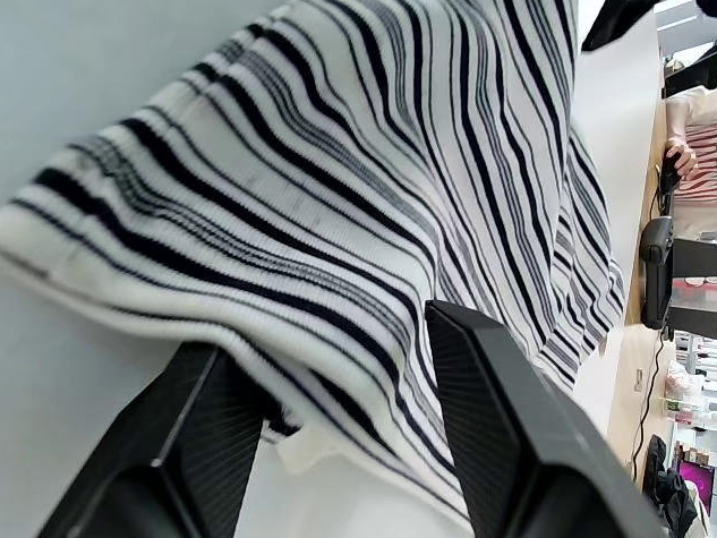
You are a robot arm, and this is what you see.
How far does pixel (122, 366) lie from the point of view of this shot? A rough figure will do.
7 cm
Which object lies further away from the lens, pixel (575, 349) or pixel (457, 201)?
pixel (575, 349)
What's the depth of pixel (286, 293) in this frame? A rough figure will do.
8 cm
